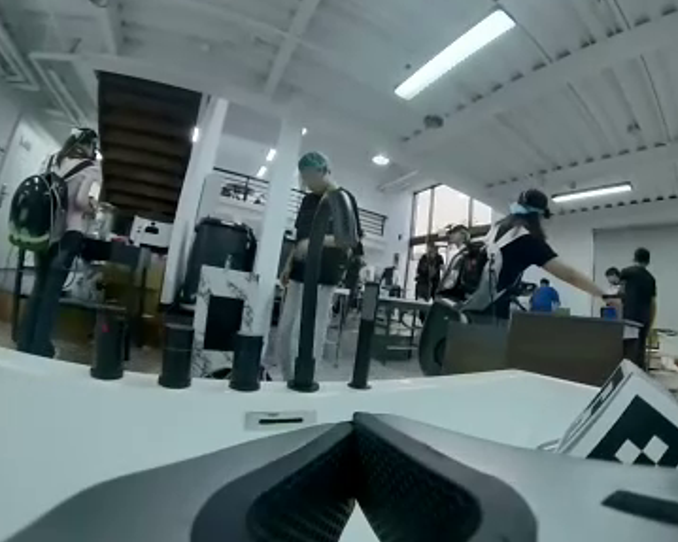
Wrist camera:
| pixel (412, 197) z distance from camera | 5.07 meters |
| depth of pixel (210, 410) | 0.35 meters |
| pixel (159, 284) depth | 2.52 meters |
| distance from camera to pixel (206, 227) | 2.82 meters |
